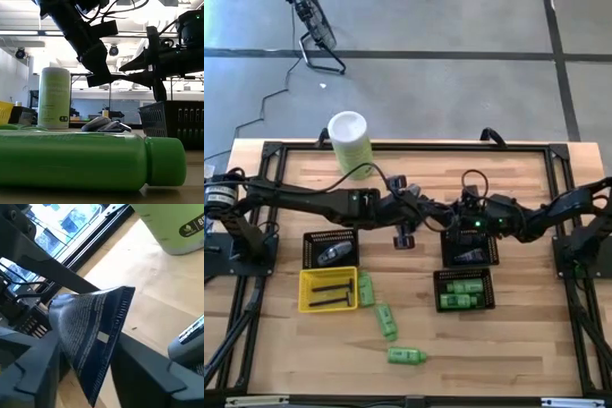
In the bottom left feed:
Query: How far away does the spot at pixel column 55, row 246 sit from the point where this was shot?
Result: Approx. 339.7cm.
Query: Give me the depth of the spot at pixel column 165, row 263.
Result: Approx. 38.6cm.
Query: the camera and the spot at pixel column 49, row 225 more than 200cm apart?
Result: Yes.
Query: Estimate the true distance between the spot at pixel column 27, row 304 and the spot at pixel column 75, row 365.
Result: Approx. 47.2cm.
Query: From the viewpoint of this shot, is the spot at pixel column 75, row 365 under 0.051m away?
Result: No.
